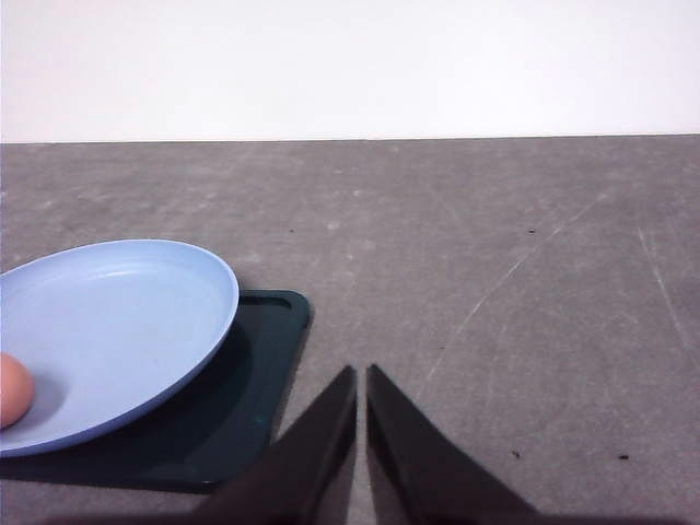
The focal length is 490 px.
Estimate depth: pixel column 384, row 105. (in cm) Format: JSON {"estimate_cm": 67.1}
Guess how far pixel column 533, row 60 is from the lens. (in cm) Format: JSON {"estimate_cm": 63.1}
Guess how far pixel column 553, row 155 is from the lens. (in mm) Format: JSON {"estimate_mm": 620}
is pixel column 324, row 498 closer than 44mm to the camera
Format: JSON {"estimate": false}
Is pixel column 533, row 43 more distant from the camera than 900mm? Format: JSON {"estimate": false}
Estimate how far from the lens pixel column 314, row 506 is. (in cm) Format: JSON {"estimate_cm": 6.7}
